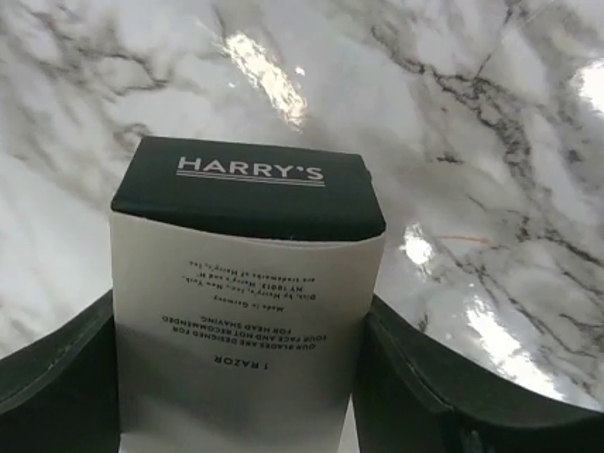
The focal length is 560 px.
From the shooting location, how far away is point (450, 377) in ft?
0.28

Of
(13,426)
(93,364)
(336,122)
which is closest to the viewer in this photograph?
(13,426)

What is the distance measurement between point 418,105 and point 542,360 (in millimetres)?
98

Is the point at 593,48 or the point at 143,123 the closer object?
the point at 593,48

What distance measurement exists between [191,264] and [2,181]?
18.0cm

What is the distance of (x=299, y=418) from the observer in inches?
4.28

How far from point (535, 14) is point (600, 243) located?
71 millimetres

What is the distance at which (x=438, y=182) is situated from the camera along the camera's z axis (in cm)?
18.0

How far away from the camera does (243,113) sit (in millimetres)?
189

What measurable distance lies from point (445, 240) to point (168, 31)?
0.12 m

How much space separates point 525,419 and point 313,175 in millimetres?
53

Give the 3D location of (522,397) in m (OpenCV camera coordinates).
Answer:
(0.030, 0.023, 0.077)

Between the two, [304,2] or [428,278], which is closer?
[304,2]

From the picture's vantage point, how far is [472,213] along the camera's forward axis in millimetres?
181

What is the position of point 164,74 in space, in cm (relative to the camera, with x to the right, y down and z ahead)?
(-4.8, -5.4, 19.1)

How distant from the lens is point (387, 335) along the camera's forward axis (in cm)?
10.6

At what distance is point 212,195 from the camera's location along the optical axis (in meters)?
0.09

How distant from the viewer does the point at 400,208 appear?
187 mm

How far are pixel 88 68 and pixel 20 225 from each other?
8.4cm

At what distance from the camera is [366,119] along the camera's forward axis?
0.18m

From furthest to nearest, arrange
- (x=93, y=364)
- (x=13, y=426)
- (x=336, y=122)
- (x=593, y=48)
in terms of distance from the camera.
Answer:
(x=336, y=122) > (x=593, y=48) > (x=93, y=364) > (x=13, y=426)

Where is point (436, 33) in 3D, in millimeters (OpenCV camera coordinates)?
(39, -56, 163)

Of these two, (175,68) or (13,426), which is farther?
(175,68)
